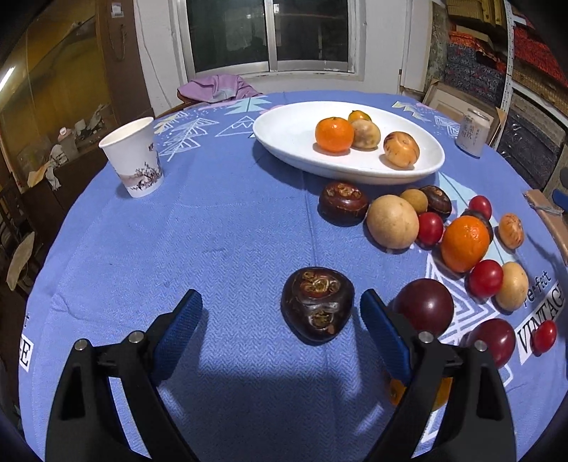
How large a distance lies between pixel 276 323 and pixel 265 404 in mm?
51

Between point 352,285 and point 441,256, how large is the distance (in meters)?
0.099

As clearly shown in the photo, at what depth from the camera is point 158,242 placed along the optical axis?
17.3cm

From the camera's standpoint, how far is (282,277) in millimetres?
147

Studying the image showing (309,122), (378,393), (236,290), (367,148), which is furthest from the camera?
(309,122)

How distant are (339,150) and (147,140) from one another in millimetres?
220

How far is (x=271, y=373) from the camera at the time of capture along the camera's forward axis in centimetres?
10.4

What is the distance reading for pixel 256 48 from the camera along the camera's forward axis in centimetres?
100.8

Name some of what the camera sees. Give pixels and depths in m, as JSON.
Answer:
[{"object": "dark brown fruit", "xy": [317, 308], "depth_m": 0.111}, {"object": "paper cup", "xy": [134, 156], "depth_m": 0.190}, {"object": "white plate", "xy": [284, 135], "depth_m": 0.284}]

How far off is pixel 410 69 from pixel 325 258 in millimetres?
1663

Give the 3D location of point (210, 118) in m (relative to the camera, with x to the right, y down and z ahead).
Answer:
(-0.147, -0.243, 0.399)

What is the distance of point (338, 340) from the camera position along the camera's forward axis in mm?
115

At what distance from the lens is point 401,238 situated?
144 mm

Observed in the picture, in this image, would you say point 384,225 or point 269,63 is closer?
point 384,225

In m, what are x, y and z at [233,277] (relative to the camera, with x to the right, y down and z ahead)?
(-0.033, 0.030, 0.149)

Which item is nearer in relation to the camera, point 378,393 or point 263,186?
point 378,393

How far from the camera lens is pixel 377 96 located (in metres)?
0.505

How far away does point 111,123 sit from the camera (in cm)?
74.4
